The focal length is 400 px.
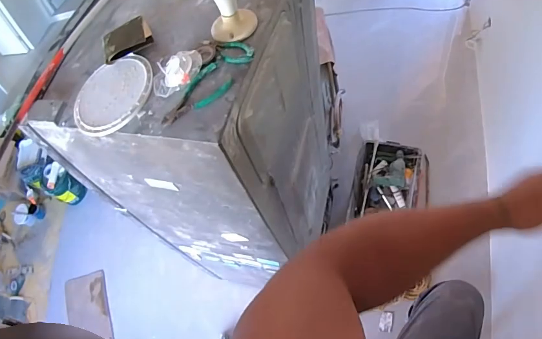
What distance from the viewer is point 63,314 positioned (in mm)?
2728

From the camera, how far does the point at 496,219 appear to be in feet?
1.150

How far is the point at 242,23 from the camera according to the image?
837mm

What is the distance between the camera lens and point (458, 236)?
1.130 ft
